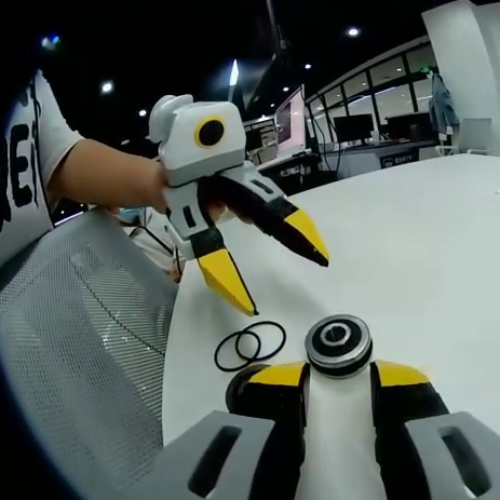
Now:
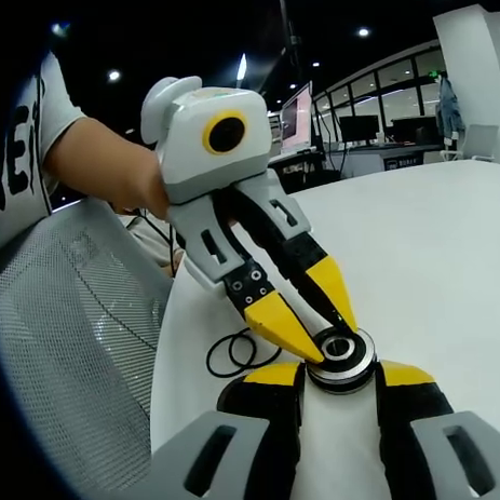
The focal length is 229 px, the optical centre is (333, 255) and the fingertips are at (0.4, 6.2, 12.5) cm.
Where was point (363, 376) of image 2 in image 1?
[360, 361]
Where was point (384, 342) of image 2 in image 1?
[380, 342]
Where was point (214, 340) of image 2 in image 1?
[221, 338]
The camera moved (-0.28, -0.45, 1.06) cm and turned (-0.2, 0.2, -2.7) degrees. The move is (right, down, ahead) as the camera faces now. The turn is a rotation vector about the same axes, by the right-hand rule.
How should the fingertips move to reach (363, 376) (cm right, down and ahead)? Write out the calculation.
Match in image 1: (360, 361)
Lens distortion: too large to triangulate
Estimated depth ≈ 11.6 cm
Right of the camera ≈ 1.7 cm
Down from the camera ≈ 6.9 cm
From the fingertips = (right, down, depth) − fingertips = (1.7, 6.9, 11.6) − (0.4, 6.2, 12.5) = (1.3, 0.7, -0.9) cm
Between the fingers? yes
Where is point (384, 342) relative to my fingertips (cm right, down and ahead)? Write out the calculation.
Match in image 1: (380, 342)
Lens distortion: too large to triangulate
Estimated depth ≈ 14.7 cm
Right of the camera ≈ 3.6 cm
Down from the camera ≈ 6.0 cm
From the fingertips = (right, down, depth) − fingertips = (3.6, 6.0, 14.7) − (0.4, 6.2, 12.5) = (3.2, -0.2, 2.2) cm
Between the fingers? no
